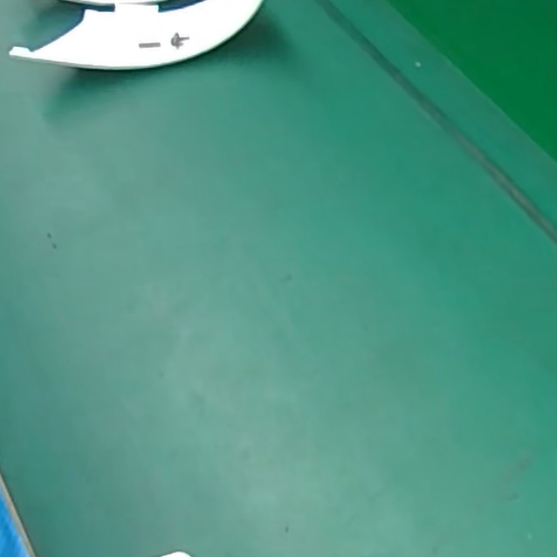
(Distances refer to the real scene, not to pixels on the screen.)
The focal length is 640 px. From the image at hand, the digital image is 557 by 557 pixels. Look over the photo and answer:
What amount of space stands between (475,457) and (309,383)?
0.314 ft

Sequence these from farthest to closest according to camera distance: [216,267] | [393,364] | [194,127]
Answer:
[194,127]
[216,267]
[393,364]

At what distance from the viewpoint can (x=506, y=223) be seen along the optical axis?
0.40 meters

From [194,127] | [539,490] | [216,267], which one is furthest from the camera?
[194,127]

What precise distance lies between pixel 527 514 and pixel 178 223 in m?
0.26

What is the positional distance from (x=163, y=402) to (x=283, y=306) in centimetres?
9.0

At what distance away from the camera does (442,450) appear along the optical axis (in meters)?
0.34

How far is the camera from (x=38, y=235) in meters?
0.41

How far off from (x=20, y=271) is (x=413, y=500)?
269mm

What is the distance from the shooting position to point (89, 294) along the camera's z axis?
393 millimetres

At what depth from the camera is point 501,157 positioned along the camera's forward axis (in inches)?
16.77

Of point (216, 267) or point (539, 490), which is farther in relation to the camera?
point (216, 267)

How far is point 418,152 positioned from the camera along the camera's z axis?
427 millimetres

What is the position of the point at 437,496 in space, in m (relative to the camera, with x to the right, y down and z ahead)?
(0.082, 0.112, 0.329)

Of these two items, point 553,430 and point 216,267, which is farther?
point 216,267

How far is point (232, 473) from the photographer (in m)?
0.34

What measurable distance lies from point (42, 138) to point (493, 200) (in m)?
0.31

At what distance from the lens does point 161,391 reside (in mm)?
368

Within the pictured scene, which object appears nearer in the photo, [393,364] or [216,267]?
[393,364]

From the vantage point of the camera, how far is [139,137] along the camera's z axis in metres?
0.45

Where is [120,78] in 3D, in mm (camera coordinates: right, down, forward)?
(-116, -147, 474)

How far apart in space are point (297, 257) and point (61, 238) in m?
0.15

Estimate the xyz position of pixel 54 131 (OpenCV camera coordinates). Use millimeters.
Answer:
(-160, -105, 459)
